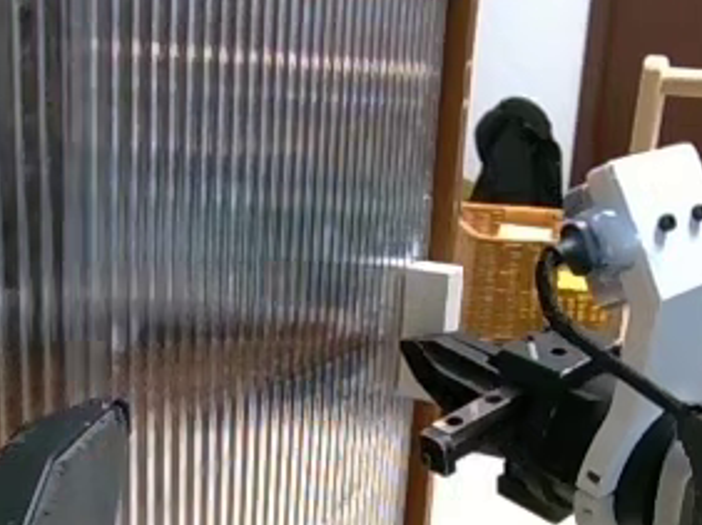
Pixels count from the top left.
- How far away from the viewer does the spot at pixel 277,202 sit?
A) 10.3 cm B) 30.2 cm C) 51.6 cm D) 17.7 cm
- B)
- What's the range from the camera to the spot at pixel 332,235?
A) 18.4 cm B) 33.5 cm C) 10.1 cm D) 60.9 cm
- B)
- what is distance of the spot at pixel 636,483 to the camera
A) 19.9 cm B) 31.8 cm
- B)
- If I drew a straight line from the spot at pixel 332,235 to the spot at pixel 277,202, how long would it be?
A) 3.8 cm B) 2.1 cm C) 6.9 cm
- A)
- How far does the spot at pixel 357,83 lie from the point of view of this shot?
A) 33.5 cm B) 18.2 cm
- A)
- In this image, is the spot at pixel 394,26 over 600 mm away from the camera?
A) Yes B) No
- B)
